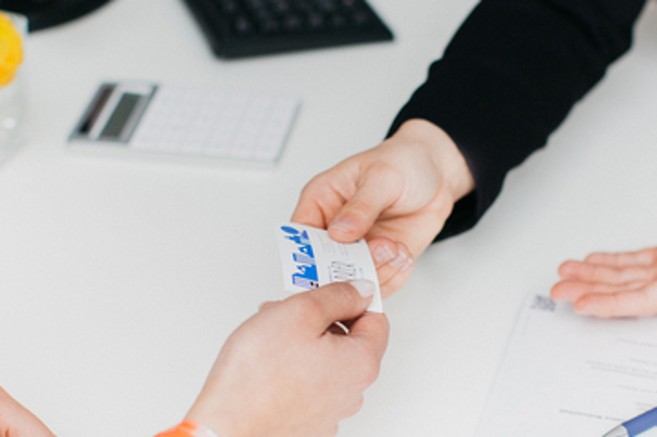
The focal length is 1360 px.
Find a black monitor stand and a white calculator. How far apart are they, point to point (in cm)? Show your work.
Black monitor stand: at (46, 13), depth ≈ 115.1 cm
White calculator: at (187, 121), depth ≈ 104.1 cm
Difference across the image ≈ 17.0 cm
Depth difference = 115.1 - 104.1 = 11.0 cm
Straight-line distance = √(difference across the image² + depth difference²) = √(17.0² + 11.0²) = 20.2 cm
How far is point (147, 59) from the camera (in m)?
1.13
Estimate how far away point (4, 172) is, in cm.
100.1
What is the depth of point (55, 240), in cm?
94.5
